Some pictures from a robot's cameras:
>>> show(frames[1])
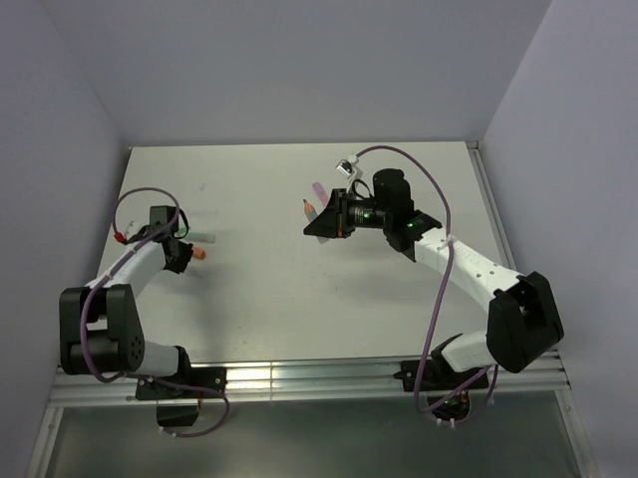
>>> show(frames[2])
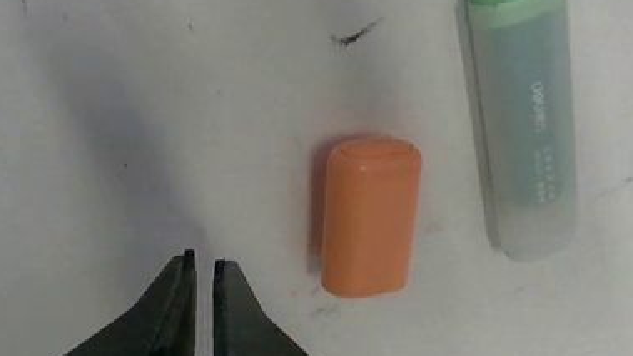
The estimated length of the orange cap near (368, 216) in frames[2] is 41 mm.
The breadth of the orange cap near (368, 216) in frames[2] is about 23 mm.
